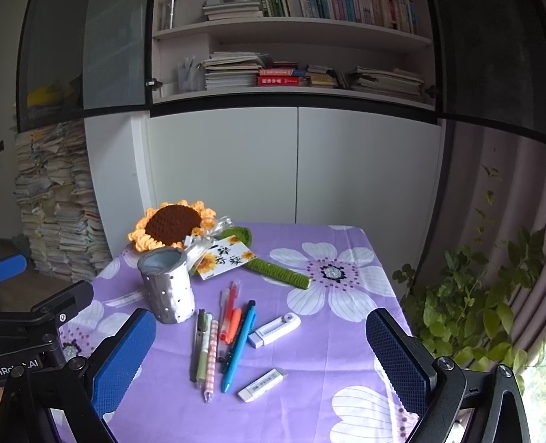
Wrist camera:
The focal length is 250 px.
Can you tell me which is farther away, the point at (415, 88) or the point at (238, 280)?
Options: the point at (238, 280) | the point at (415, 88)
the point at (415, 88)

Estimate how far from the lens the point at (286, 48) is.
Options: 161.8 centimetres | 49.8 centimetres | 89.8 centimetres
89.8 centimetres

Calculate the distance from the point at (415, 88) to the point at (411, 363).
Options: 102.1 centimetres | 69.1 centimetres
102.1 centimetres

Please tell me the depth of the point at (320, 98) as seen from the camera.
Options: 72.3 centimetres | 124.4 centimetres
72.3 centimetres

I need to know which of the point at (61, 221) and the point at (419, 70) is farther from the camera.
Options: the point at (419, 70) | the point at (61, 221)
the point at (61, 221)

